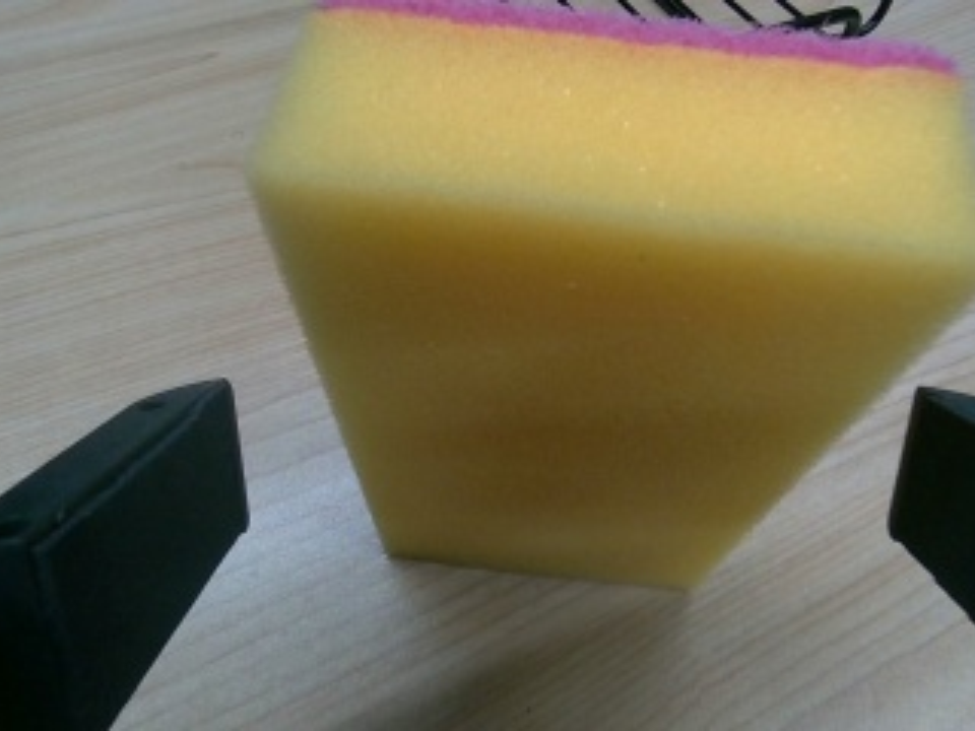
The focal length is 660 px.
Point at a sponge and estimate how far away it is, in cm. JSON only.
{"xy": [616, 287], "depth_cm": 6.5}
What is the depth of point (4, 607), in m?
0.06
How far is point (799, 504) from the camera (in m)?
0.16
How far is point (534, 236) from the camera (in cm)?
6.0
